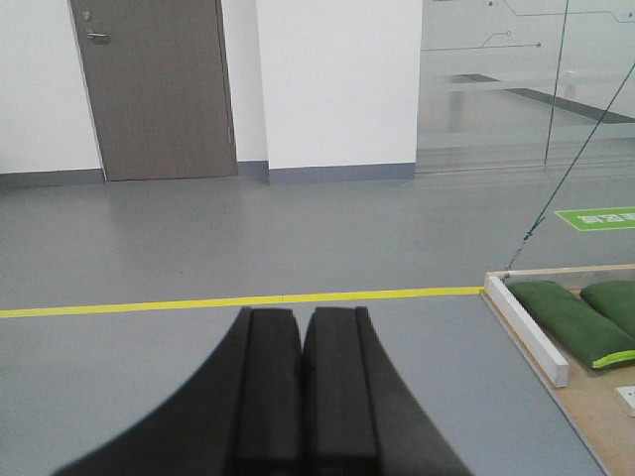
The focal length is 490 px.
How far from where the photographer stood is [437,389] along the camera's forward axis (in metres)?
1.379

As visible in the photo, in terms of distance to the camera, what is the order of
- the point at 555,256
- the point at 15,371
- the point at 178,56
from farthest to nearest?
1. the point at 178,56
2. the point at 555,256
3. the point at 15,371

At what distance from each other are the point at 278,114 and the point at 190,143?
0.688 m

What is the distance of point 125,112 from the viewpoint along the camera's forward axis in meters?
3.232

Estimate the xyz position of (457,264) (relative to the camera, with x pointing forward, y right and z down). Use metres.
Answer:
(2.059, 0.639, 0.201)

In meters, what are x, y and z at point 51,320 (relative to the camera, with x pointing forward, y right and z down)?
(1.808, -0.927, 0.382)

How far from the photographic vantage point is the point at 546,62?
306.9 cm

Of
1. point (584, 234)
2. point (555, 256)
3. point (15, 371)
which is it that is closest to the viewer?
point (15, 371)

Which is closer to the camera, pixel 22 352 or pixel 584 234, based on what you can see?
pixel 22 352

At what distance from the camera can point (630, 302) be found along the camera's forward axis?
156.6 centimetres

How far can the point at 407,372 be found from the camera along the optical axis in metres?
1.443

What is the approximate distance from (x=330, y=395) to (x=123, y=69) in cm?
339.4

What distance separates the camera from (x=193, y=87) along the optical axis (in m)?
3.184

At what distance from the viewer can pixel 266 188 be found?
3115 mm

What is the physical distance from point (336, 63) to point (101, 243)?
5.438 ft

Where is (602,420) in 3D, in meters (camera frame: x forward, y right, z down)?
(1.231, 0.743, 0.511)

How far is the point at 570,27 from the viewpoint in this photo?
299.6cm

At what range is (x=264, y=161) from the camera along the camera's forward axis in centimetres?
337.0

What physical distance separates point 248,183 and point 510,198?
159.2 cm

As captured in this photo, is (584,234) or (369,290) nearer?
(369,290)

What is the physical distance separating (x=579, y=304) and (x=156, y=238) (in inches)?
73.35

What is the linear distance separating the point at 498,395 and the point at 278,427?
4.734 ft

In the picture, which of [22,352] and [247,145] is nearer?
[22,352]
